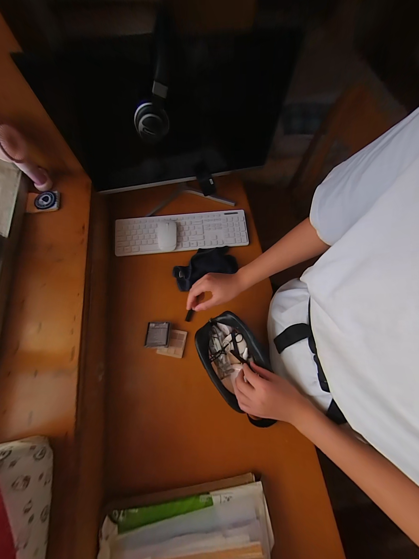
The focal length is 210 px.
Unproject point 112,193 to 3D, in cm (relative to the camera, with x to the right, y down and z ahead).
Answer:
(-30.5, -27.3, 64.9)

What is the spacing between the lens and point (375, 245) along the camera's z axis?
0.230 metres

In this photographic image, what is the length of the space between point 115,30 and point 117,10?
54 millimetres

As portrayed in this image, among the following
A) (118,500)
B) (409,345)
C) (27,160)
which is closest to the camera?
(409,345)

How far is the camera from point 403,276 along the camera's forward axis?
0.202 metres

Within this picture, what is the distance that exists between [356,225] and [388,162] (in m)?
0.074

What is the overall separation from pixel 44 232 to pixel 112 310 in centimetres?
27.8

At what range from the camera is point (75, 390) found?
1.367 feet

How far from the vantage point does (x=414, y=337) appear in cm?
19.3

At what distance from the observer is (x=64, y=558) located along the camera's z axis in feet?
1.123

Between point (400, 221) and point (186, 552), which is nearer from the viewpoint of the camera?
point (400, 221)

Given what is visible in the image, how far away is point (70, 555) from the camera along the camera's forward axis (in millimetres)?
352

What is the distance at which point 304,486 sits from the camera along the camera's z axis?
0.559 m

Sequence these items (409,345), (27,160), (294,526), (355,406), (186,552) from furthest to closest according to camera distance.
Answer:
1. (27,160)
2. (294,526)
3. (186,552)
4. (355,406)
5. (409,345)

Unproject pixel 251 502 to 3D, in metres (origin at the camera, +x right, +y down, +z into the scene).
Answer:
(0.086, 0.459, 0.422)

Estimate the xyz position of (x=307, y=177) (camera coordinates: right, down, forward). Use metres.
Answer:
(0.569, -0.594, 1.195)

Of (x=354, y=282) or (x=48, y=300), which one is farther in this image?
(x=48, y=300)

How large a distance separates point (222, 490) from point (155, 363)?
341mm

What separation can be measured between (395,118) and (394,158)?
1715mm

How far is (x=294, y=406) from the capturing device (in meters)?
0.367

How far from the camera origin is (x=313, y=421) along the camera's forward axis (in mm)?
354

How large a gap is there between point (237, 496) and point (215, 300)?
404 millimetres

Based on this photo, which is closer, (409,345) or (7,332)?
(409,345)
